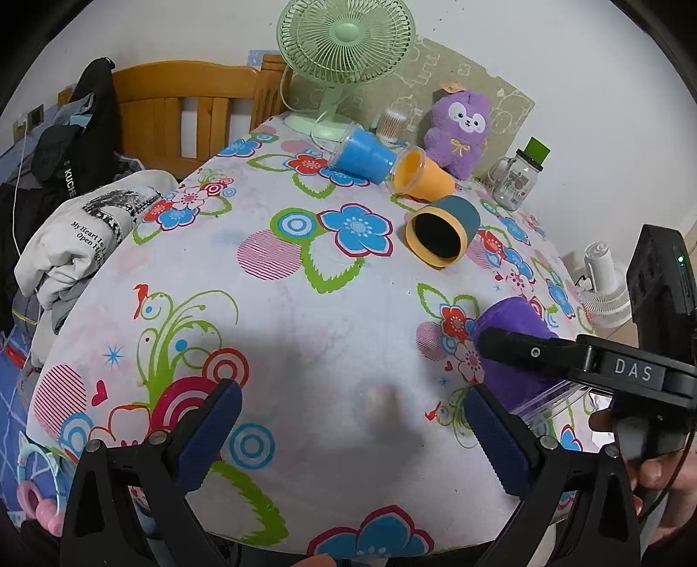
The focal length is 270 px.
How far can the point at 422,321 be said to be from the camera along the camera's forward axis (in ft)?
0.743

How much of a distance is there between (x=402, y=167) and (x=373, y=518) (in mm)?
411

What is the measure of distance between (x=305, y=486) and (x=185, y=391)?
9.0cm

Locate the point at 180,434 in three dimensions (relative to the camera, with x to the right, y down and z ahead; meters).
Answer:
(-0.055, 0.042, 0.066)

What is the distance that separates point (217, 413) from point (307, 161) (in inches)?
14.39

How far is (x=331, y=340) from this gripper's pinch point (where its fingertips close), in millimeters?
62

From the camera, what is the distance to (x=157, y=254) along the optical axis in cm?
18.3

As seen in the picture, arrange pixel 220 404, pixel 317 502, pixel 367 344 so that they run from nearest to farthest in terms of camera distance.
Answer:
pixel 220 404, pixel 317 502, pixel 367 344

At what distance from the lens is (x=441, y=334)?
8.81 inches

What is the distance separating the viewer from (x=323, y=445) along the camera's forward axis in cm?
14.4

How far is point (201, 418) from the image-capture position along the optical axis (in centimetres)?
7.6

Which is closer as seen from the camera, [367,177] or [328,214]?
[328,214]

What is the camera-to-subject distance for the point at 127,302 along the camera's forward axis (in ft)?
0.493

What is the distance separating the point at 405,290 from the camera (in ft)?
0.798

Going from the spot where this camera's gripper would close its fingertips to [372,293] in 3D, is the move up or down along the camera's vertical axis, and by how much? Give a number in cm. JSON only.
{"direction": "up", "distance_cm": 4.4}

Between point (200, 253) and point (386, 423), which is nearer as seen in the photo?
point (386, 423)

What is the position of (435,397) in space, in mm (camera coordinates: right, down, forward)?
(64, 69, 185)

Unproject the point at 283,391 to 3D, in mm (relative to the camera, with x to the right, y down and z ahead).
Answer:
(-42, 54, 157)

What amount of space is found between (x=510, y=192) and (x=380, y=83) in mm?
385

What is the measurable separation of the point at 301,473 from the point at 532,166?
0.643 m

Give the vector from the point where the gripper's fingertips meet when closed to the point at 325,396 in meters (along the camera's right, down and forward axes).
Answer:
(-0.016, 0.024, 0.033)

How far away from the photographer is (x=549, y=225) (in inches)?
26.31

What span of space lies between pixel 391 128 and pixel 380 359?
0.538 m

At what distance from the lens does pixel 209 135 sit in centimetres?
53.1

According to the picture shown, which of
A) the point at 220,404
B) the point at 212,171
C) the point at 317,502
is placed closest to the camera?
the point at 220,404

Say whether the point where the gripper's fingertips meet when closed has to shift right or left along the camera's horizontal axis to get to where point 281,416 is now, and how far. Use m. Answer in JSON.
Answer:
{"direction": "left", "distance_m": 0.042}

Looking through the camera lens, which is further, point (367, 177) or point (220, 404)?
point (367, 177)
